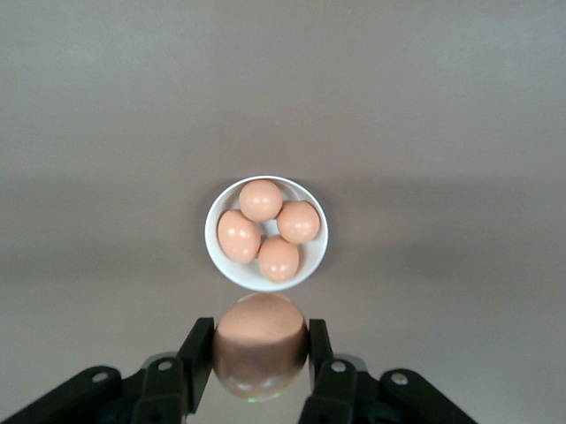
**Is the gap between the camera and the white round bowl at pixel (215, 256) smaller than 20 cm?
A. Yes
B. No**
B

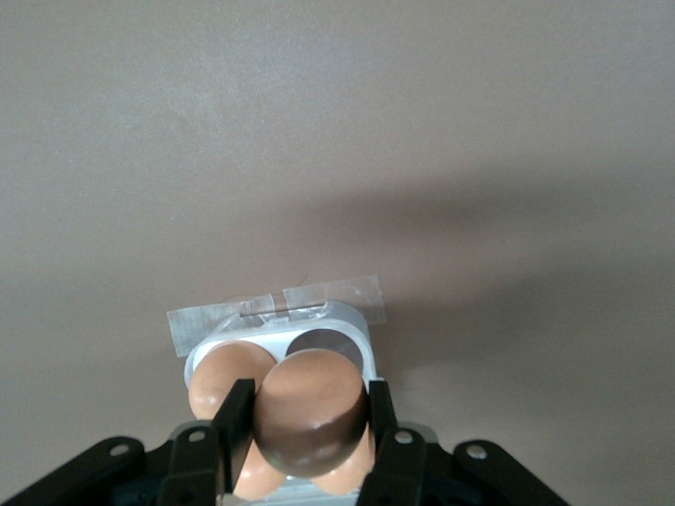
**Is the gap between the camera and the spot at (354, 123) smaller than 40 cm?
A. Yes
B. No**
A

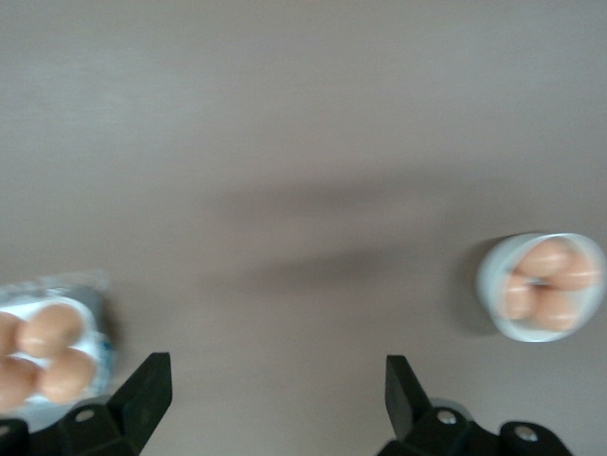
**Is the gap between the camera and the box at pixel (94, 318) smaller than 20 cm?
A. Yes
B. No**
B

